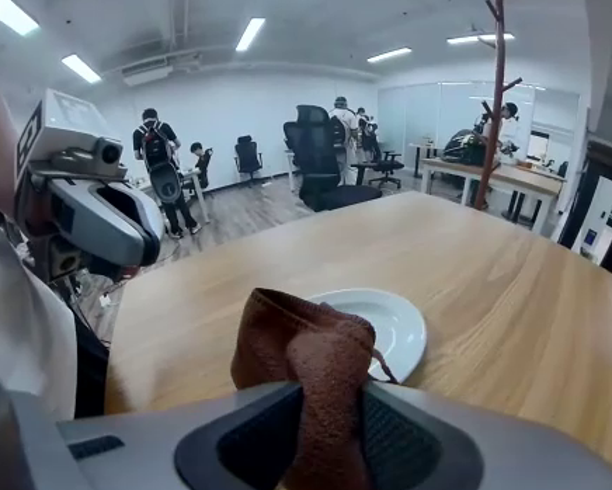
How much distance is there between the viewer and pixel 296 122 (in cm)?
158.5

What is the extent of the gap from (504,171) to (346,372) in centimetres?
196.3

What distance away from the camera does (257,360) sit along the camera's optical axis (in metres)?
0.120

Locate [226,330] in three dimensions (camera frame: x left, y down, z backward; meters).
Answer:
(0.089, 0.091, -0.213)

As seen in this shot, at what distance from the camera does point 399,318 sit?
18.7cm

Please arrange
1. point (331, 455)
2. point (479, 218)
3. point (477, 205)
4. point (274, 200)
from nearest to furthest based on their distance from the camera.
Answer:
point (331, 455), point (479, 218), point (477, 205), point (274, 200)

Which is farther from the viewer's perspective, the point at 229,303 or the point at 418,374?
the point at 229,303

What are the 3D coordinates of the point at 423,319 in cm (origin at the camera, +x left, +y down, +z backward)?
(-12.2, 7.5, -19.0)

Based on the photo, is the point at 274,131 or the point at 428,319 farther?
the point at 274,131

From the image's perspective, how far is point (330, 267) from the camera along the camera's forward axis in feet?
0.970

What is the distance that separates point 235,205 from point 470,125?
5.213 m

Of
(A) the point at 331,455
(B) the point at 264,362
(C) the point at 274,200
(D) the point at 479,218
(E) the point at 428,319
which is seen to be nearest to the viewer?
(A) the point at 331,455

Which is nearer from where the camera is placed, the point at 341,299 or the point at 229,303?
the point at 341,299

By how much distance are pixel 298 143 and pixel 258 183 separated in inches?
162.35

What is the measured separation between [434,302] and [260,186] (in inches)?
216.22

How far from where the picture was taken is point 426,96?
166.91 inches

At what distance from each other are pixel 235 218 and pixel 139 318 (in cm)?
323.9

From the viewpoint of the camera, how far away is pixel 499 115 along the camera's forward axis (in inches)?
21.02

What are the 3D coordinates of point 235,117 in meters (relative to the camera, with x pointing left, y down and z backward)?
(1.724, -3.099, -4.798)

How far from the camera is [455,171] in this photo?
4.492 ft

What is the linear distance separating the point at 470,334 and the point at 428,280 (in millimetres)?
94

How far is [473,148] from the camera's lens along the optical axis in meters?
1.280

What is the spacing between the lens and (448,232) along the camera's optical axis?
0.364m
